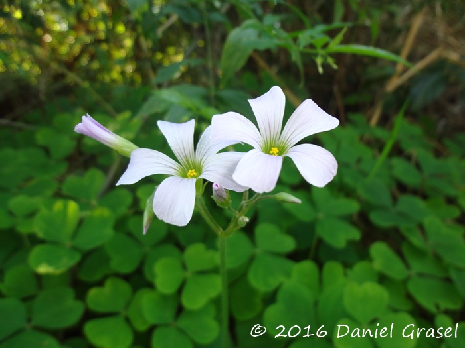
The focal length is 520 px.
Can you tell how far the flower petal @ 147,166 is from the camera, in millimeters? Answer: about 81 mm
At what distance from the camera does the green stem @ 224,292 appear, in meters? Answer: about 0.101 m
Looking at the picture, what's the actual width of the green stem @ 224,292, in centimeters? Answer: about 0.1 cm
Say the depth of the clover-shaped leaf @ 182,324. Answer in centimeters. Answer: about 11.9 cm
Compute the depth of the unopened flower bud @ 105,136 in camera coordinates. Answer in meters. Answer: about 0.086 m
